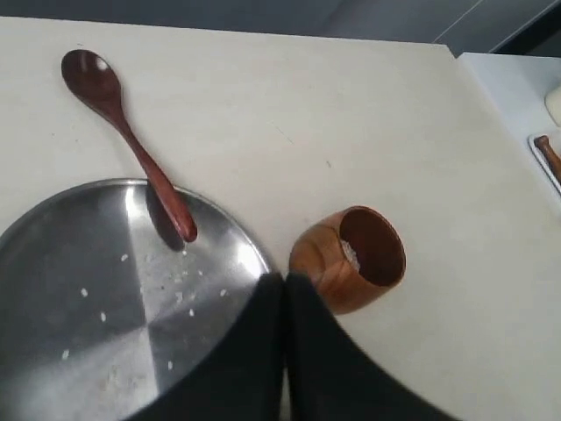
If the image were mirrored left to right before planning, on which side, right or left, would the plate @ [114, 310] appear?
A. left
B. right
B
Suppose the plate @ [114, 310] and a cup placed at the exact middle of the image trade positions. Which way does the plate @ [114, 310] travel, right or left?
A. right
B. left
A
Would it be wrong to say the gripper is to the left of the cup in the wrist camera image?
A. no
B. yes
A
